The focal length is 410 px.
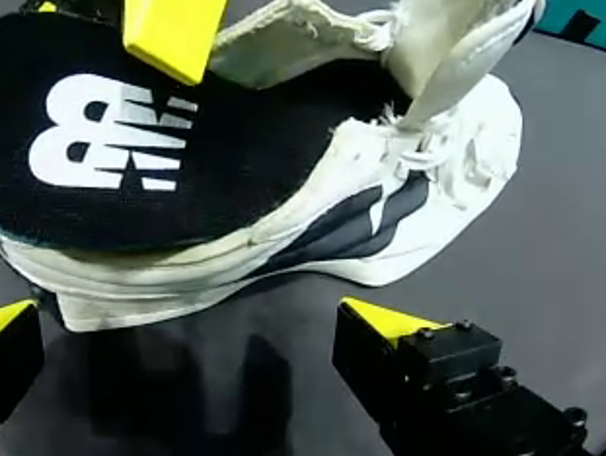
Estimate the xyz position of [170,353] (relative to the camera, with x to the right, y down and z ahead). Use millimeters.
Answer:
(-60, 62, 184)

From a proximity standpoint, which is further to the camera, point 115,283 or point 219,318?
point 219,318

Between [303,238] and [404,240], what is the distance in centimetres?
7.3

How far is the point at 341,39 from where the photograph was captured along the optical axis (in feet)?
0.469

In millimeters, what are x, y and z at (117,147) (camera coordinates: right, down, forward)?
(-36, -16, 74)

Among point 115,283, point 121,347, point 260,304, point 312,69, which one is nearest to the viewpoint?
point 115,283

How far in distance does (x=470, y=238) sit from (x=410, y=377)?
18.9 centimetres

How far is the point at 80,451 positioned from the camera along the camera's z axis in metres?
0.157

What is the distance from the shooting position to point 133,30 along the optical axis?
70 millimetres

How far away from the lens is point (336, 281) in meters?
0.218

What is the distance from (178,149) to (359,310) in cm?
6.5

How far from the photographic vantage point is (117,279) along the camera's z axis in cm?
11.7

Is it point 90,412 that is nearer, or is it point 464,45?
point 464,45

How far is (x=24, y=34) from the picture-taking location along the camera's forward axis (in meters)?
0.057

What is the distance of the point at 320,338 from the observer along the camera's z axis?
0.206 meters

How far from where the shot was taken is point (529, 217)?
270 mm

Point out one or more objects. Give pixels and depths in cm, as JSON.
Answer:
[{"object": "shoe", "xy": [433, 143], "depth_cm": 15.0}]

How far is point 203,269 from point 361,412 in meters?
0.130
